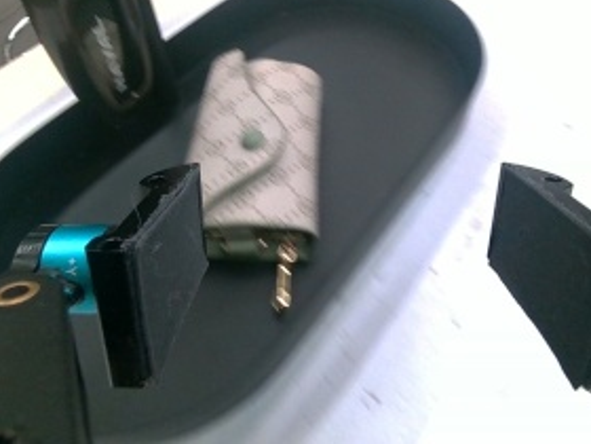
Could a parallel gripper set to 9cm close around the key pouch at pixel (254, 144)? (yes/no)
yes
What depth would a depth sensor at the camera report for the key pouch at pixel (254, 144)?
It's 19.7cm away.
